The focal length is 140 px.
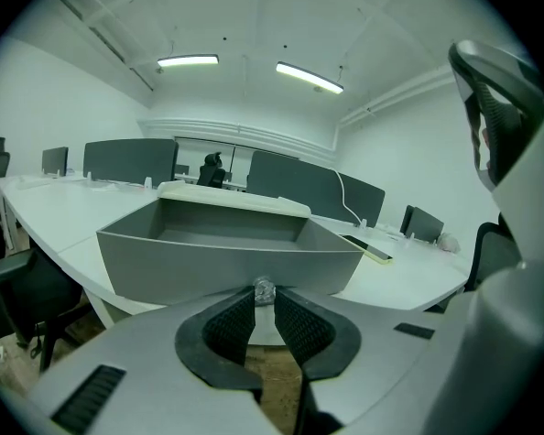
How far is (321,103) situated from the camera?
273.0cm

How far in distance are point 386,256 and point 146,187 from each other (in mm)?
959

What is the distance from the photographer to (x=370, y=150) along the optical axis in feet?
7.76

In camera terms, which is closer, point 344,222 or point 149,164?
point 149,164

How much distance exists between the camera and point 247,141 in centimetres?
323.9

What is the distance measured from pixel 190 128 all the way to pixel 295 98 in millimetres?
2668

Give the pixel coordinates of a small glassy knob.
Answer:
(264, 288)

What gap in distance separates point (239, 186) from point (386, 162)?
2.99m

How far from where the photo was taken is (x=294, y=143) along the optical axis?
3.08 m

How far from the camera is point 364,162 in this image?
8.199 feet

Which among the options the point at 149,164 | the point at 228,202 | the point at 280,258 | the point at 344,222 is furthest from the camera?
the point at 344,222

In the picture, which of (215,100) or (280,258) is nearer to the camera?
(280,258)

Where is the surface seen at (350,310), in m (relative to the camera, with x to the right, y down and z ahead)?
(0.044, 0.052, 0.063)

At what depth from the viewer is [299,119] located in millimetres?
2966

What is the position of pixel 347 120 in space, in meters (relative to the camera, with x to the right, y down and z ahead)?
(1.804, -2.282, 2.683)

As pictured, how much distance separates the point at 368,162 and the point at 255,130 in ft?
8.20

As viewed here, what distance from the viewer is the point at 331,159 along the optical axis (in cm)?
350.9

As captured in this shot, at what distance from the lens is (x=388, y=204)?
1.91 metres
